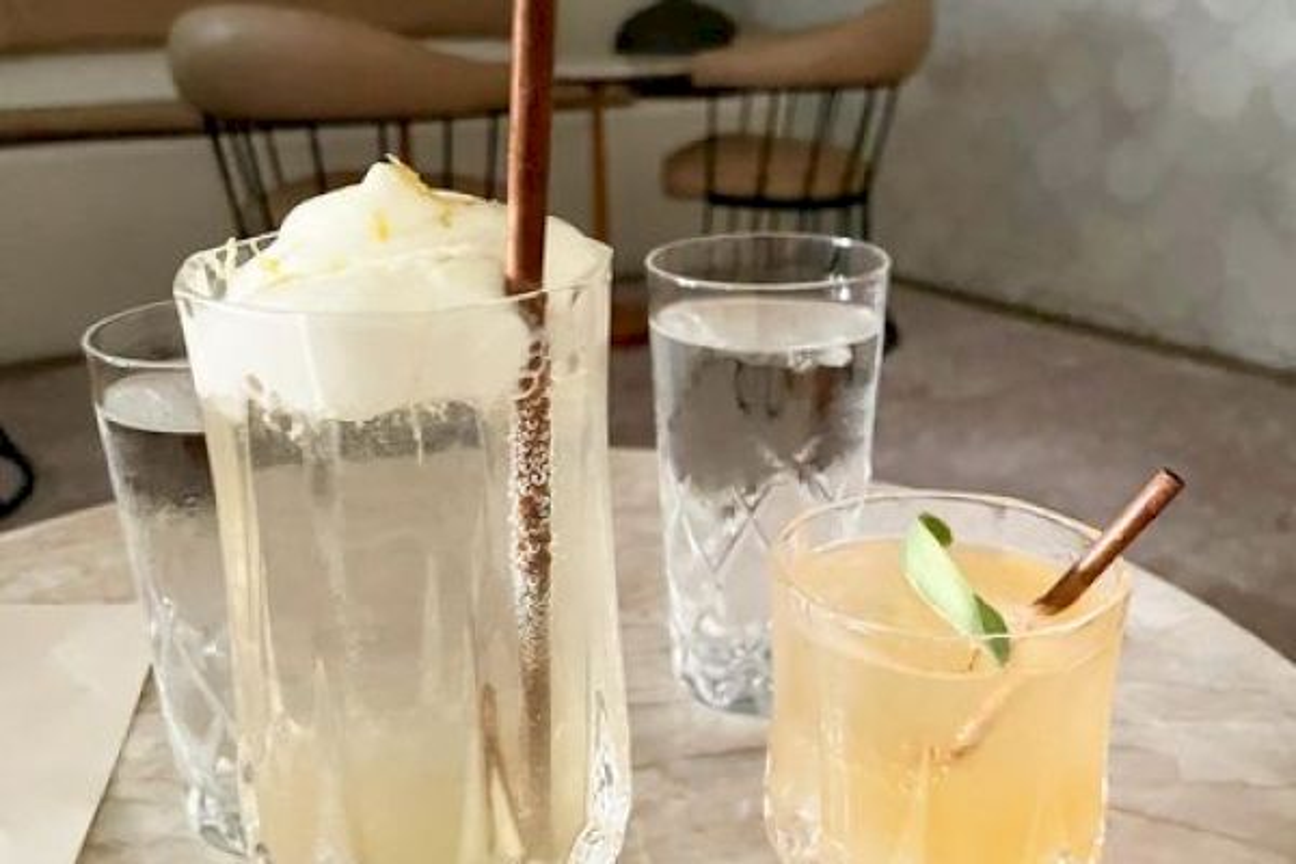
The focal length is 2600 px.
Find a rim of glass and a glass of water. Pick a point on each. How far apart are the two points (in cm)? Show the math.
Rim of glass: pixel (359, 314), depth ≈ 52.5 cm
Glass of water: pixel (169, 543), depth ≈ 63.7 cm
Gap in the image plane ≈ 7.8 cm
Depth gap = 63.7 − 52.5 = 11.2 cm
Distance = √(gap in the image plane² + depth gap²) = √(7.8² + 11.2²) = 13.6 cm
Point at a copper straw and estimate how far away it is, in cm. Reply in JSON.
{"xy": [1072, 595], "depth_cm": 58.3}
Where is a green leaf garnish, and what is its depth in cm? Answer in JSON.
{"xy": [951, 588], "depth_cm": 57.5}
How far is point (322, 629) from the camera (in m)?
0.558
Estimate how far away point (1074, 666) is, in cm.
57.3
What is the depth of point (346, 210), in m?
0.544
